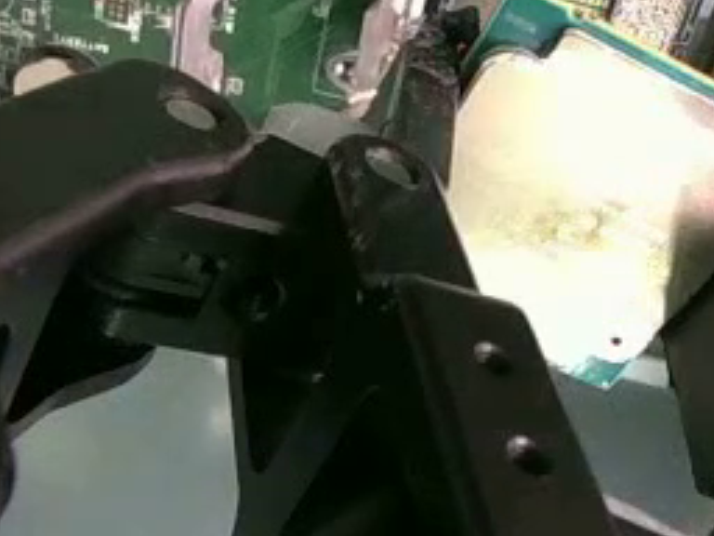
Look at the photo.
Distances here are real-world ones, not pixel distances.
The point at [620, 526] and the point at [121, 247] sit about 51 millimetres from each other.
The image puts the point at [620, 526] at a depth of 87 millimetres.
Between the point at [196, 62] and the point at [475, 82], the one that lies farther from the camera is the point at [196, 62].
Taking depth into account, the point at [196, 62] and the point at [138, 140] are 173 millimetres apart.
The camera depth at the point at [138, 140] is 103 millimetres.
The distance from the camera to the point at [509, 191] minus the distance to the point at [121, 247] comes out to 41 millimetres.
